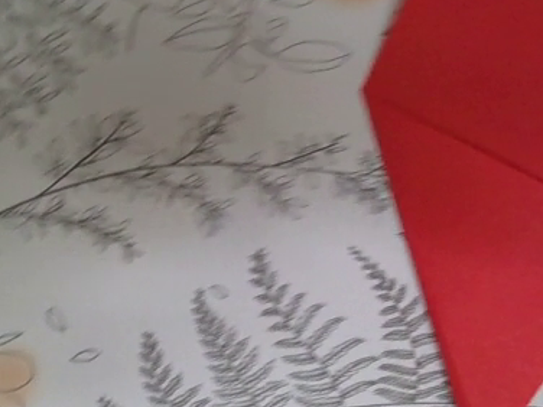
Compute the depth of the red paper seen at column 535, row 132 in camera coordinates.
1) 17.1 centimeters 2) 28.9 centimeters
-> 1
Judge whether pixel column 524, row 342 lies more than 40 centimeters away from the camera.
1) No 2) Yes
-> 1
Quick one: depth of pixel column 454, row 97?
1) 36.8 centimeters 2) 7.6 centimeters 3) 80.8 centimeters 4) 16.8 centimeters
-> 4
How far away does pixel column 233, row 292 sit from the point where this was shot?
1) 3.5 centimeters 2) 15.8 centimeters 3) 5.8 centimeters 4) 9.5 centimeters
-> 2
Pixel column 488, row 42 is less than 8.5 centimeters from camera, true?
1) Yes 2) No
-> 2
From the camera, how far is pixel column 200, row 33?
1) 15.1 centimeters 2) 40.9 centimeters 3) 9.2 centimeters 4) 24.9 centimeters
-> 1
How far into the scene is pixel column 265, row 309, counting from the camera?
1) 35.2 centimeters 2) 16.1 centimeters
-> 2
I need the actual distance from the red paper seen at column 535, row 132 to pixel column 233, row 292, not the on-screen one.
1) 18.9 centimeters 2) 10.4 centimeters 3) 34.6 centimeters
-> 2
